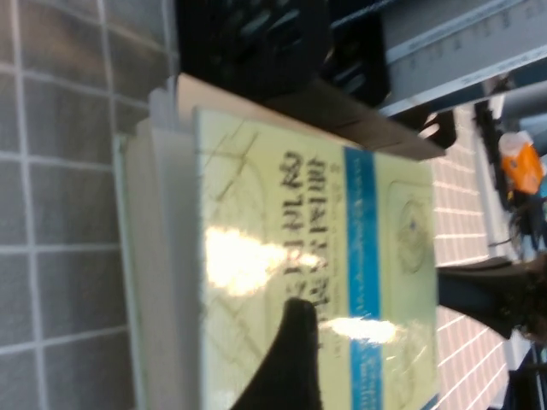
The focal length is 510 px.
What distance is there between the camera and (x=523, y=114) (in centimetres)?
121.9

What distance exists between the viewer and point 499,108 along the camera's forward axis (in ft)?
3.445

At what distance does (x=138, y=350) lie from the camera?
24.7 cm

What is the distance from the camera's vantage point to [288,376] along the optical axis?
0.081m

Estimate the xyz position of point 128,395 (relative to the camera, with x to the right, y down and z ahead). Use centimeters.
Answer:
(-6.8, 8.8, 24.9)

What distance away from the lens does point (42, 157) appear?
239 millimetres

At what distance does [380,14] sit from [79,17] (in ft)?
0.599

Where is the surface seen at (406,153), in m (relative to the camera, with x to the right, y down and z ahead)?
(0.116, -0.050, 0.441)

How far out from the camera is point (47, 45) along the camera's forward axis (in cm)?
25.6

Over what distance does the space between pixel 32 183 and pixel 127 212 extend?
0.046 m

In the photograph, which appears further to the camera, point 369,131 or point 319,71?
point 369,131

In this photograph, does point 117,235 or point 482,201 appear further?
point 482,201

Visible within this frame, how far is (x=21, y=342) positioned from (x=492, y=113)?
1030 mm

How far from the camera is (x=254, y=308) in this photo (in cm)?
21.9

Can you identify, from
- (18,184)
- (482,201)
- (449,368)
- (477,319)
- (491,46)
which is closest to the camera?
(18,184)

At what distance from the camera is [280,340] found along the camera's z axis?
93mm

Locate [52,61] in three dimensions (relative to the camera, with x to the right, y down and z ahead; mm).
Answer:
(-107, -74, 256)

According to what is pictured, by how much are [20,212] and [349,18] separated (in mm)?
224

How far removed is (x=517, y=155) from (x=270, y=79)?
0.916m

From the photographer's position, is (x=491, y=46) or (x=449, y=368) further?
(x=449, y=368)

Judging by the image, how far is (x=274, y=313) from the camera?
229 millimetres

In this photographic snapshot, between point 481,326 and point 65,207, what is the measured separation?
72.0 centimetres

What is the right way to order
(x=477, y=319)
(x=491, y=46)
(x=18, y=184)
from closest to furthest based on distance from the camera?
1. (x=18, y=184)
2. (x=491, y=46)
3. (x=477, y=319)
